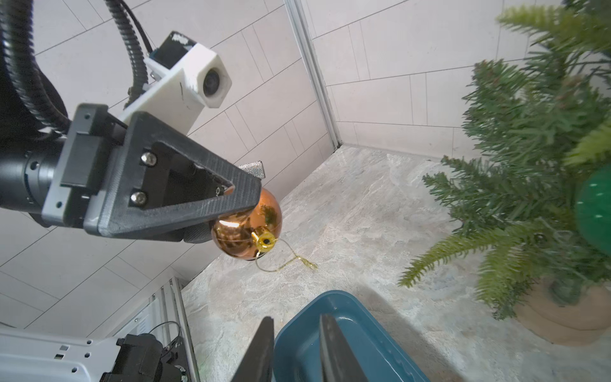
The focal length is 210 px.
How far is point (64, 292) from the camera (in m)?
0.565
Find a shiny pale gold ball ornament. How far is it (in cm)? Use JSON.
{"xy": [245, 232], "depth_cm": 13.4}
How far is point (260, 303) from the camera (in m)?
0.491
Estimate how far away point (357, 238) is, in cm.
49.7
